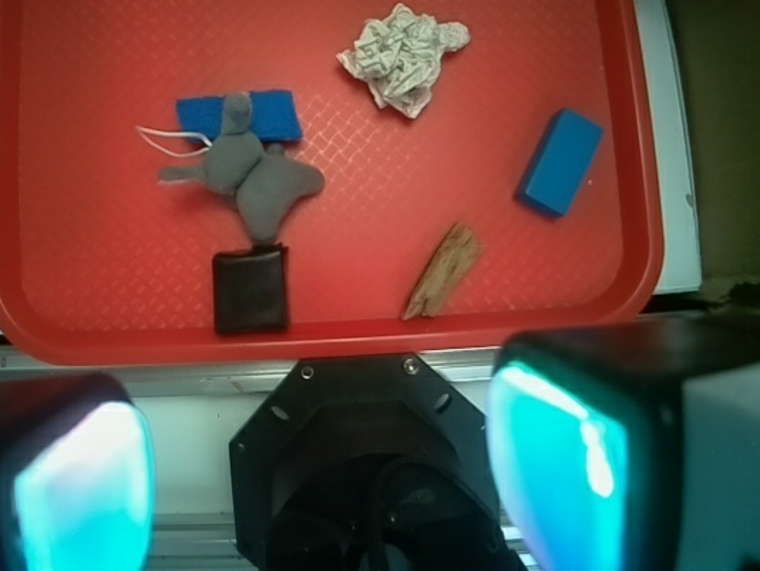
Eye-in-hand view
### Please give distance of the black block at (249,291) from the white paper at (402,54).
Approximately 16.1 cm.

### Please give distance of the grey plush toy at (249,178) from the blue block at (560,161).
Approximately 18.2 cm.

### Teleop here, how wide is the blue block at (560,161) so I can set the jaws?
I'd estimate 3.4 cm.

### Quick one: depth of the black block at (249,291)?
That's 26.2 cm.

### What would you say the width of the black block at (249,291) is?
4.1 cm or so.

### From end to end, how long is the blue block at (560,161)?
I make the blue block at (560,161) about 6.4 cm.

